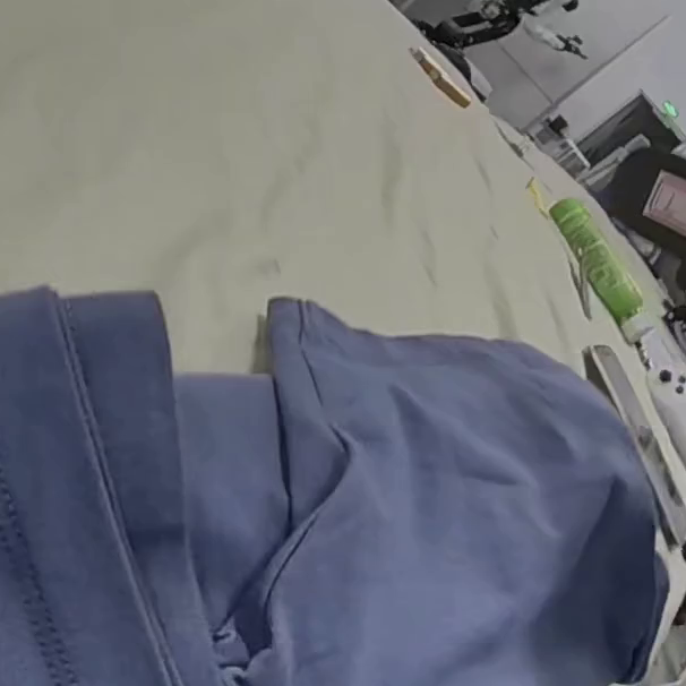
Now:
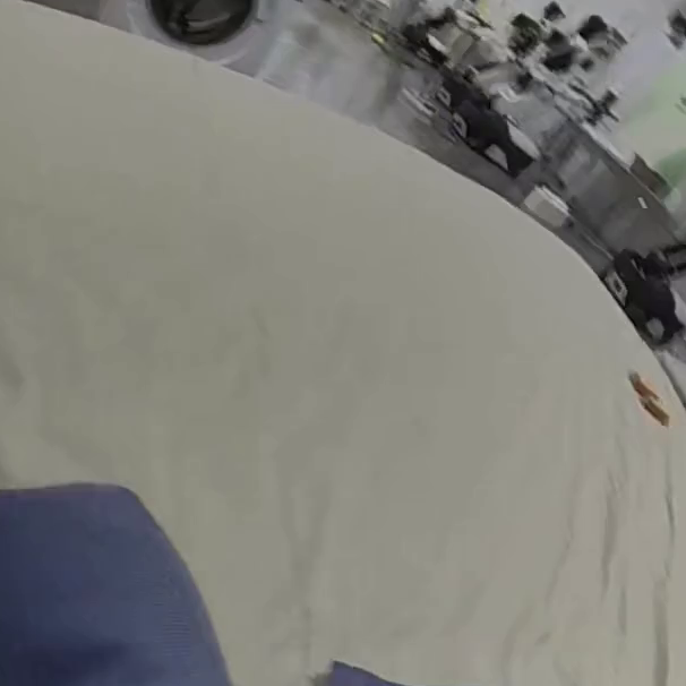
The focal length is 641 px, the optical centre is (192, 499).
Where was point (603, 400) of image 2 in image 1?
[373, 49]
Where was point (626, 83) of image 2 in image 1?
out of view
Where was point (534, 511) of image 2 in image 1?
[245, 94]
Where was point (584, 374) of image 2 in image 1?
[343, 21]
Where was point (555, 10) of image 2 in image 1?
out of view
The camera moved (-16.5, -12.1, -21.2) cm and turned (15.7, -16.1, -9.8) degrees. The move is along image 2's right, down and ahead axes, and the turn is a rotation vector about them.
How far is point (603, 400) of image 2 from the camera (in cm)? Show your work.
Match in image 1: (373, 49)
Lens distortion: too large to triangulate
Estimated depth ~ 76.4 cm
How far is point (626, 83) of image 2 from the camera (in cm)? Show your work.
Match in image 1: out of view, so can't triangulate
Estimated depth ~ 505.3 cm
